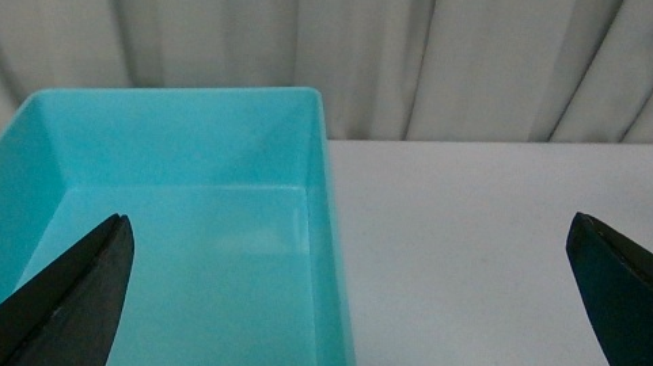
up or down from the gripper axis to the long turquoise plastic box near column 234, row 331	down
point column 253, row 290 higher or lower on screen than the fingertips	lower
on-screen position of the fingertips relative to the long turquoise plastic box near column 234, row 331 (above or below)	above
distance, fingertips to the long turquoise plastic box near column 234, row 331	30.2 centimetres
